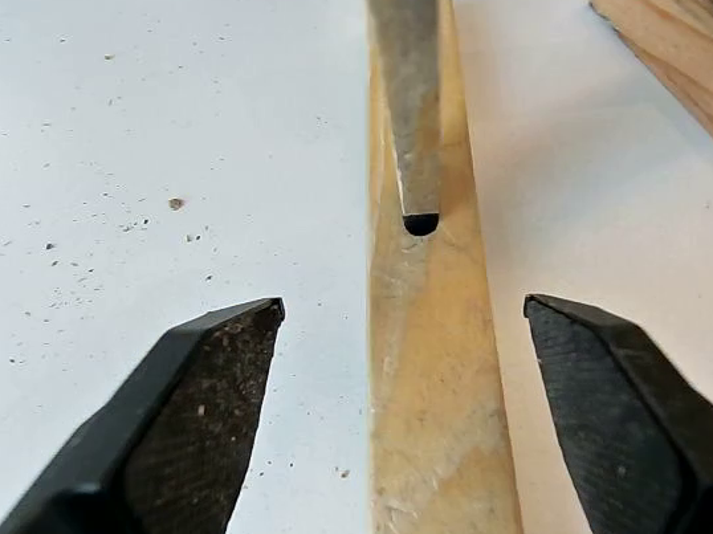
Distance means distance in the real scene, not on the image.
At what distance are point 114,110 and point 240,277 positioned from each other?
0.385ft

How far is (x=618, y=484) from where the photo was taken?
5.9cm

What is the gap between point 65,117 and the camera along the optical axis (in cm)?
20.9

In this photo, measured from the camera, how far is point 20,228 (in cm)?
17.9

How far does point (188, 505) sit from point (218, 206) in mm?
132

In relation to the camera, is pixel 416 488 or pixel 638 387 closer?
pixel 638 387

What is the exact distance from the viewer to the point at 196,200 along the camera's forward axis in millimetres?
178

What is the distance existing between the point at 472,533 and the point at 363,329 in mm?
72

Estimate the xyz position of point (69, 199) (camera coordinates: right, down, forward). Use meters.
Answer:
(-0.122, -0.029, 0.185)

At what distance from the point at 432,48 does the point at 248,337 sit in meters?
0.067

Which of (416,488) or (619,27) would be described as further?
(619,27)

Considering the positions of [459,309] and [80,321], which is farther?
[80,321]

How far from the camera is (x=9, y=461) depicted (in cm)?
13.6

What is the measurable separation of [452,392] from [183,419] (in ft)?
0.212

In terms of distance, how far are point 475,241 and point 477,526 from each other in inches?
3.10

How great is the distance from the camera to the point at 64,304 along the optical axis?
161 millimetres

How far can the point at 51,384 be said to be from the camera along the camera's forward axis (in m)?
0.147

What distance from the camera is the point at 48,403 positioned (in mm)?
144

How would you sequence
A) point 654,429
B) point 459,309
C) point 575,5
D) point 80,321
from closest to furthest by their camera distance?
point 654,429 → point 459,309 → point 80,321 → point 575,5

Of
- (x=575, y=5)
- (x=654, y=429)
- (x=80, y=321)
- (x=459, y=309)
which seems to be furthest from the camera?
(x=575, y=5)

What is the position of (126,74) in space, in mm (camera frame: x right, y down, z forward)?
(-116, -98, 219)

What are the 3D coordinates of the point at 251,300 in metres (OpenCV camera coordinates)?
(-0.039, 0.013, 0.154)

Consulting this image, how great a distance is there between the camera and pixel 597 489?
0.212 ft
